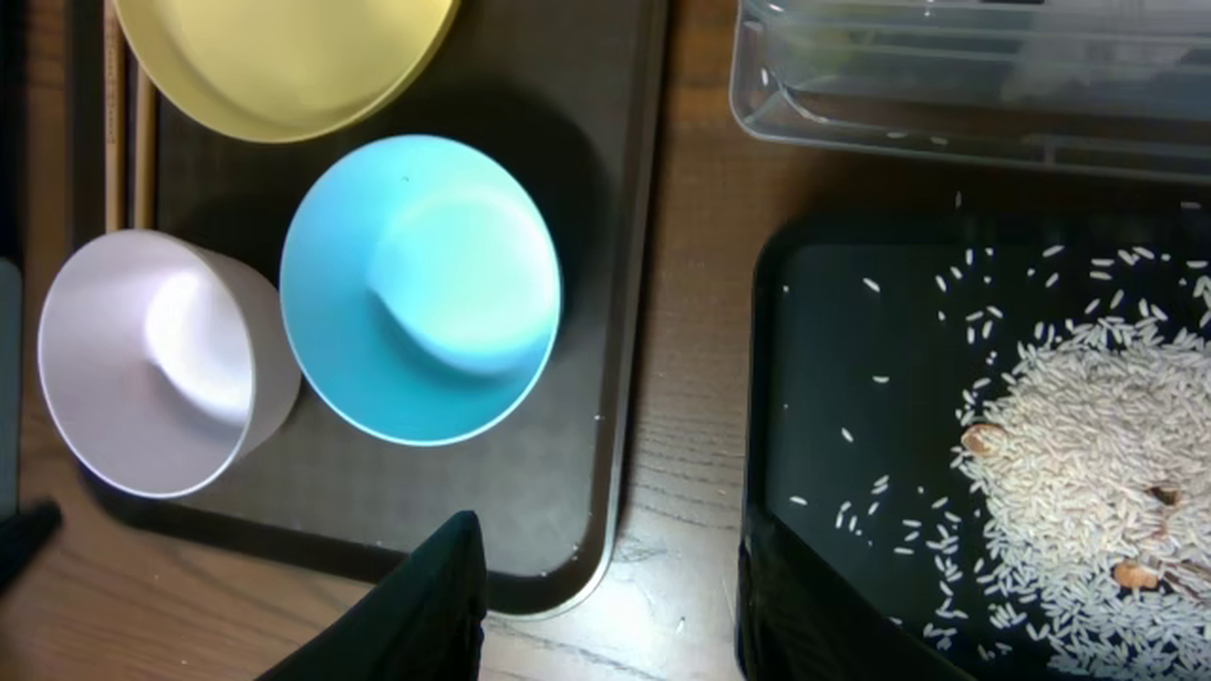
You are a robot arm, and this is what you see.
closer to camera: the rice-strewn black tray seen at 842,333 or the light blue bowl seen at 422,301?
The rice-strewn black tray.
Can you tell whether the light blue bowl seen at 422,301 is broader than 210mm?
No.
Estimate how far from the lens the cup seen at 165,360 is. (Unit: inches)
12.6in.
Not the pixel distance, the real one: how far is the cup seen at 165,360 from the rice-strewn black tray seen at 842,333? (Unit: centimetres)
33.5cm.
